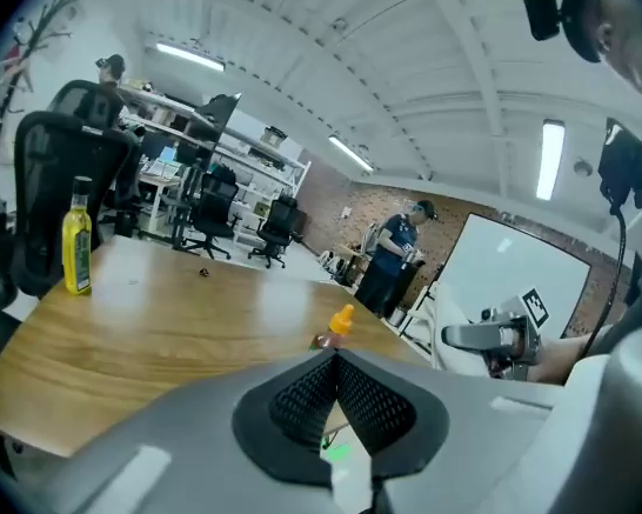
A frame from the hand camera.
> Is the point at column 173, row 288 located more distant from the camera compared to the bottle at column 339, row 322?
Yes
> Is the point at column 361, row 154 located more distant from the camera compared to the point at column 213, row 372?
Yes
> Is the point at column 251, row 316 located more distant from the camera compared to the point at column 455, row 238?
No
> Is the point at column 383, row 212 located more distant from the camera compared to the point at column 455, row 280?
Yes
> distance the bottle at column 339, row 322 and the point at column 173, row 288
38.6 cm
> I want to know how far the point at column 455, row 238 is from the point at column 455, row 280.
163.8 cm
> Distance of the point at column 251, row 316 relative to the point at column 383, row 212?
386.6 cm
